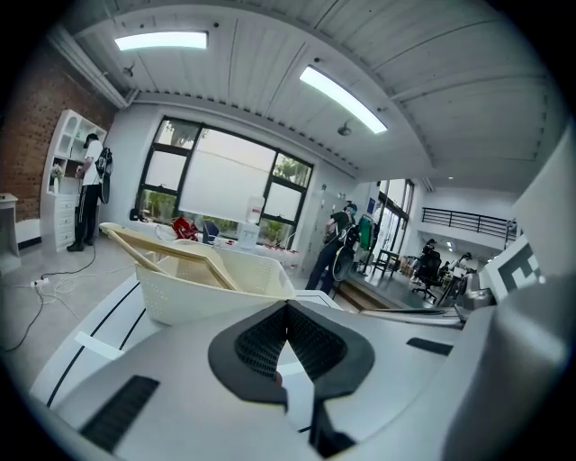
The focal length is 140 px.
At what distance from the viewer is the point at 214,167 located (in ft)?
8.001

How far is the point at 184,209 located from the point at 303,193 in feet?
8.788

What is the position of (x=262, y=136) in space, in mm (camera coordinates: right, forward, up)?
(-506, 2434, 1957)

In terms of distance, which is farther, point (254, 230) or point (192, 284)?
point (254, 230)

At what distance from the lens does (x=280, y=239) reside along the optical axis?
129.24 inches

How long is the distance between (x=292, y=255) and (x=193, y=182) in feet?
8.365

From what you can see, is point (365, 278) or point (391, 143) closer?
point (391, 143)

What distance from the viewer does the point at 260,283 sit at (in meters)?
0.485

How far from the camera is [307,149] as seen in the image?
267.1 cm

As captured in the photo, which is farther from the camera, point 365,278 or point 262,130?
point 365,278

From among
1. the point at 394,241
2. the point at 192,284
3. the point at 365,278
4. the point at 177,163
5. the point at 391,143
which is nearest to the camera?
the point at 192,284

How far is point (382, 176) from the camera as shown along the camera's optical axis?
2.678 meters

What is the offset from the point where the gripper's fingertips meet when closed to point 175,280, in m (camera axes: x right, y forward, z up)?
(-0.217, 0.097, -0.038)

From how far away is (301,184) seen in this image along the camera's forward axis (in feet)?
10.446

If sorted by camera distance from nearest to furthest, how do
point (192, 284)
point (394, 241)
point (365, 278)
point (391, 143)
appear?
point (192, 284) → point (391, 143) → point (365, 278) → point (394, 241)

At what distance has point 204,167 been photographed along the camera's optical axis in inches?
92.94

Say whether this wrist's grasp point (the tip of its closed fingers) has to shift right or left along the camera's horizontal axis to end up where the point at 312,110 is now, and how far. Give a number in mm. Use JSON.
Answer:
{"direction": "right", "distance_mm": 406}

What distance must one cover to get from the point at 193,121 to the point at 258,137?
1450 mm

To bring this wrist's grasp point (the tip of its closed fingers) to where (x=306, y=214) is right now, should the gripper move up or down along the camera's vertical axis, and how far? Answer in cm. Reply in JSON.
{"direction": "up", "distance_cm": 44.0}

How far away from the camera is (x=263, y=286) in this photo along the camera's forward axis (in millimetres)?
487

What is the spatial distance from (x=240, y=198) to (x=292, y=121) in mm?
1850

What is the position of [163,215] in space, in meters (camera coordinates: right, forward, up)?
(-2.528, 2.217, 0.336)

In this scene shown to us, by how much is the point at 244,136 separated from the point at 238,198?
135.9 centimetres

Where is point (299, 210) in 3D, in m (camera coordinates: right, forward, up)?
(0.294, 3.287, 0.532)

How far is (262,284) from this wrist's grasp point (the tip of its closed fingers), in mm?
414

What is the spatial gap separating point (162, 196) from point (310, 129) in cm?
324.4

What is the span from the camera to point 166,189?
84.50 inches
